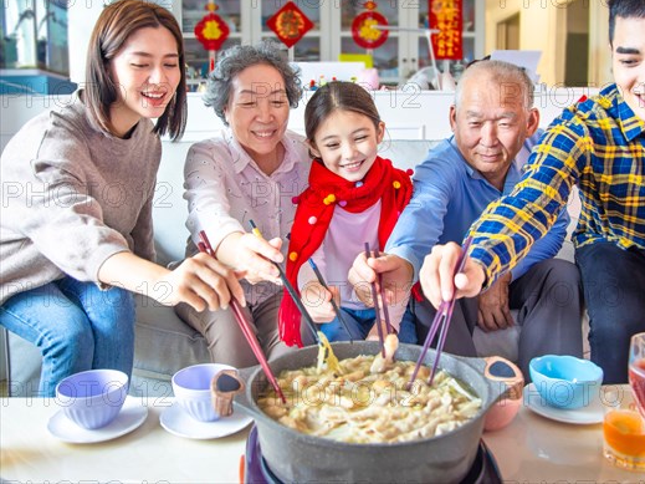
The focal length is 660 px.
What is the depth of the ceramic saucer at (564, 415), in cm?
98.1
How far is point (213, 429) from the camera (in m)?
0.94
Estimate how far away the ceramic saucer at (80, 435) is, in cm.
93.2
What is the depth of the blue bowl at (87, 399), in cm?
93.1
